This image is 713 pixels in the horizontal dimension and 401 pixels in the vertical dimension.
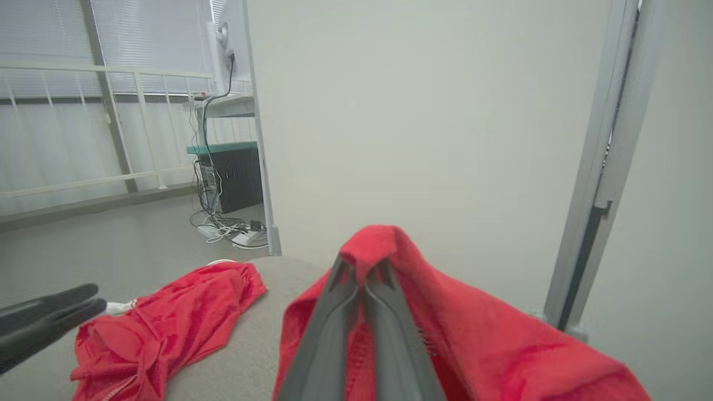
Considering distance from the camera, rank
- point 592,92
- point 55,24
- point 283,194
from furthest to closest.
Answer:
point 55,24 > point 283,194 > point 592,92

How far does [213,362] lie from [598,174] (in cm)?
64.9

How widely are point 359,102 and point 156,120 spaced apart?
223.4 centimetres

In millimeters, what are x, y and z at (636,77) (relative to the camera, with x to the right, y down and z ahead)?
(433, -221, 401)

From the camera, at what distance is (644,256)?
446 millimetres

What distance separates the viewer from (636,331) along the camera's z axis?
18.70 inches

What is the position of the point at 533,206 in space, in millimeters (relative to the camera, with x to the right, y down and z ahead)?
(351, -27, 539)

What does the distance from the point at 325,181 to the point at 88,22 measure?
229.3cm

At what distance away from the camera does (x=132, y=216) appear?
7.122ft

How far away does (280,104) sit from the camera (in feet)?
3.04

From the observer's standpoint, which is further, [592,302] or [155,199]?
[155,199]

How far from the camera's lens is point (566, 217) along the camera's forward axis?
1.668 ft

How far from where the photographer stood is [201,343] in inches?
12.74

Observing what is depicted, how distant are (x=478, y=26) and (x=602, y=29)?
0.20 m

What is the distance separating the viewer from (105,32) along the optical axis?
71.24 inches

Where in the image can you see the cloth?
[473,340]

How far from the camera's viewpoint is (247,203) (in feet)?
6.66

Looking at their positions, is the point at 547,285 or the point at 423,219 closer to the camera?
the point at 547,285
